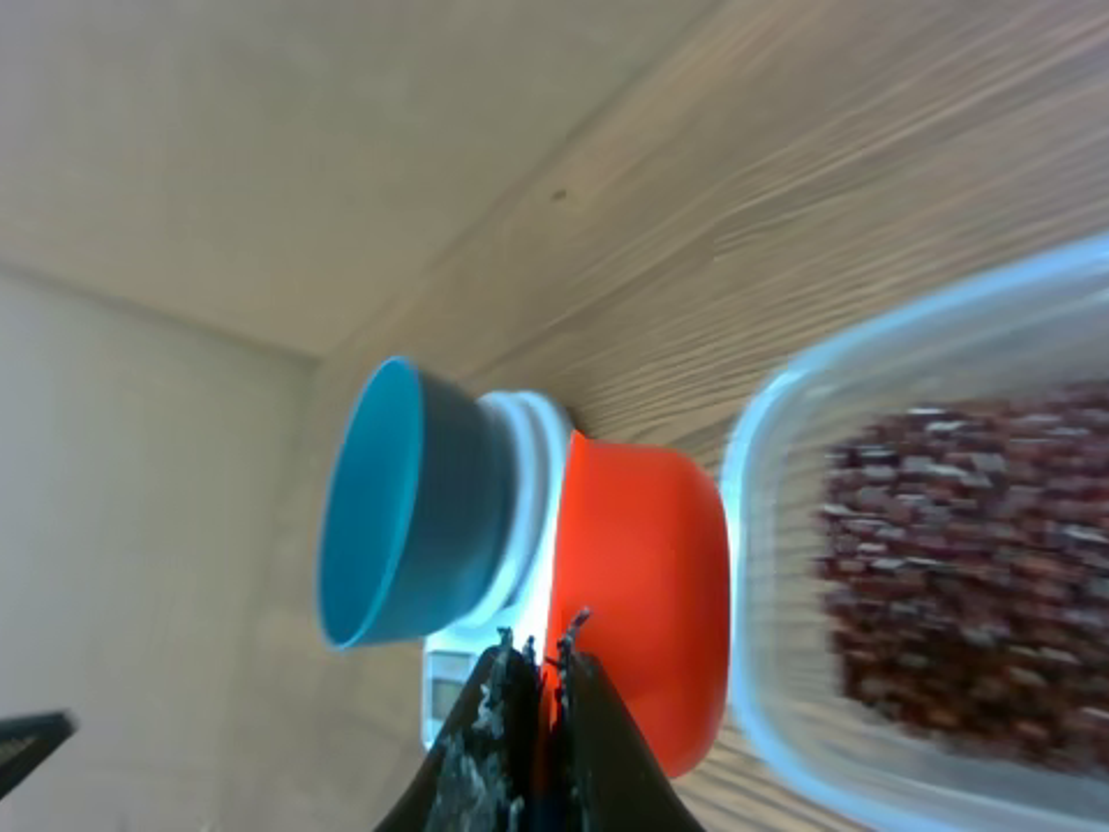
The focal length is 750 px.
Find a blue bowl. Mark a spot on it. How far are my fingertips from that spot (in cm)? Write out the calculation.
Where the fingertips would meet: pixel (558, 688), depth ~ 9.5 cm
Blue bowl: pixel (419, 481), depth ~ 36.2 cm
Ahead = object depth - fingertip depth = 36.2 - 9.5 = 26.7 cm
Right of the fingertips ~ -6.8 cm
Down from the fingertips ~ -0.1 cm
Distance = sqrt(ahead**2 + right**2 + down**2) = sqrt(26.7**2 + (-6.8)**2 + (-0.1)**2) = 27.6 cm
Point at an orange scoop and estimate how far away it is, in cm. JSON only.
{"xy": [645, 576], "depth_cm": 11.4}
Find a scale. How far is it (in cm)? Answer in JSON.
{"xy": [532, 424], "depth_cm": 42.7}
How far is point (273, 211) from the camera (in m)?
0.74
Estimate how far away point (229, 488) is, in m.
1.13
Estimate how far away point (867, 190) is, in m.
0.30
